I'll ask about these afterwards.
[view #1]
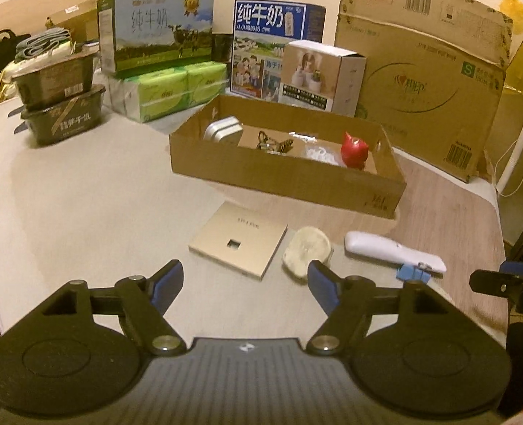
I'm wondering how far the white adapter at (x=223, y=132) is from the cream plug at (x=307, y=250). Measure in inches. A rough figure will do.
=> 9 inches
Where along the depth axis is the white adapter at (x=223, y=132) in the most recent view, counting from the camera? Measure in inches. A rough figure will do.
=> 15 inches
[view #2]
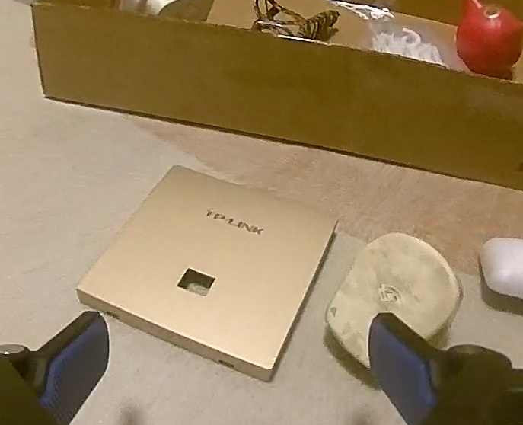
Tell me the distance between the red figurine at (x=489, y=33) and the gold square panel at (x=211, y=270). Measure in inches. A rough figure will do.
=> 9 inches
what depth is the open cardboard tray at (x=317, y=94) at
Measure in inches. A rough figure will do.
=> 11 inches
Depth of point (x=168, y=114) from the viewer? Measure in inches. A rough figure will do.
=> 12 inches
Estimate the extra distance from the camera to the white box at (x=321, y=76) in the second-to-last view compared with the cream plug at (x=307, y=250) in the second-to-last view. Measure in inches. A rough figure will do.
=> 8 inches
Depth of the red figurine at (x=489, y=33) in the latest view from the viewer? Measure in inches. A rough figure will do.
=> 13 inches
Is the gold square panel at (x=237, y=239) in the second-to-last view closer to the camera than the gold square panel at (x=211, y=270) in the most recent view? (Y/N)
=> N
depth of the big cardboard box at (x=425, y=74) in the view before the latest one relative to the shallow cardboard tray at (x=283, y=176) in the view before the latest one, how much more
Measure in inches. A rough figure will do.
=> 3 inches
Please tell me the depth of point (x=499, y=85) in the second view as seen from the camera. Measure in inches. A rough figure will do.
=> 10 inches
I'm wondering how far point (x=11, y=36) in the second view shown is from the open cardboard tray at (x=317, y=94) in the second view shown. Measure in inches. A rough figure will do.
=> 10 inches
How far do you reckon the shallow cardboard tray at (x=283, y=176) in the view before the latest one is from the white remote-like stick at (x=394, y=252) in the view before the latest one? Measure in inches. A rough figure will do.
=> 7 inches
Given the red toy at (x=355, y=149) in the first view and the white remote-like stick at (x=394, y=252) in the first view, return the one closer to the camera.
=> The white remote-like stick
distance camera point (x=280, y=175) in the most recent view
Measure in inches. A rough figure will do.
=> 12 inches
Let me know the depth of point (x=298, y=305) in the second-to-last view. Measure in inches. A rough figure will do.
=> 10 inches
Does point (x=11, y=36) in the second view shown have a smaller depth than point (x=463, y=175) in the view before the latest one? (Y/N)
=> Y
